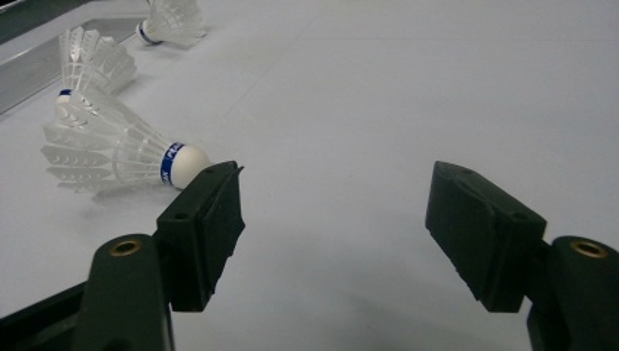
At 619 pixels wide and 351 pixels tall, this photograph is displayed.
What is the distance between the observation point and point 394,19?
0.317 meters

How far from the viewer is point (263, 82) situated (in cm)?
26.9

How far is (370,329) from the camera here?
12.0cm

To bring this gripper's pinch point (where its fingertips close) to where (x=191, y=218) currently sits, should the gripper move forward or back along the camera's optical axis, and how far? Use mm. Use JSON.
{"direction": "back", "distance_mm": 42}

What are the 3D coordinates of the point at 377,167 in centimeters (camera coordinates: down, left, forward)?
(-0.5, -3.9, 17.9)

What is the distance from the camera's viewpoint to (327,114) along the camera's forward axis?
22.2cm

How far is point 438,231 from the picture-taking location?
89mm

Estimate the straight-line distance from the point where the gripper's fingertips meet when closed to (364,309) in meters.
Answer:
0.049

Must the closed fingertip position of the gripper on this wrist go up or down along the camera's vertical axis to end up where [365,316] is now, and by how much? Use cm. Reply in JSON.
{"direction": "down", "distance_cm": 4.7}

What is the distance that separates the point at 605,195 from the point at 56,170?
27.3 centimetres

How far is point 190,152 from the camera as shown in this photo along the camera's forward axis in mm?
178

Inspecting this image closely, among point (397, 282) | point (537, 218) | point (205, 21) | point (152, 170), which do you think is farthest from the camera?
point (205, 21)

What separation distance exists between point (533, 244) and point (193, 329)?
0.413ft

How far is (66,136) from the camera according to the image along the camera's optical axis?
0.163 metres

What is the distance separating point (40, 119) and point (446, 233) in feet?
1.176

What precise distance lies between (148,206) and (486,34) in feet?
0.964

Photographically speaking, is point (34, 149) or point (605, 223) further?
point (34, 149)

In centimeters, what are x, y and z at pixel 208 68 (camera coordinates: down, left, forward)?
(-10.5, 9.7, 30.7)

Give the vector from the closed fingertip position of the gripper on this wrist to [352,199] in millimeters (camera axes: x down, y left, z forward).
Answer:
(4, -14, 54)

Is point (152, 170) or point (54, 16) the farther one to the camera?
point (54, 16)

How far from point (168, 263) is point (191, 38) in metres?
0.353

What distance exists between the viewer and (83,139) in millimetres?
167

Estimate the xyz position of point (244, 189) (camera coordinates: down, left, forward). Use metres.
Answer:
(0.008, 0.037, 0.184)

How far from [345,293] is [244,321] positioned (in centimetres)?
4.3

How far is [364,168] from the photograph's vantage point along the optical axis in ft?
0.589

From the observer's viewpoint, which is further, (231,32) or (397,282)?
(231,32)

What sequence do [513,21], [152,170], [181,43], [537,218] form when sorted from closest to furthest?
1. [537,218]
2. [152,170]
3. [513,21]
4. [181,43]
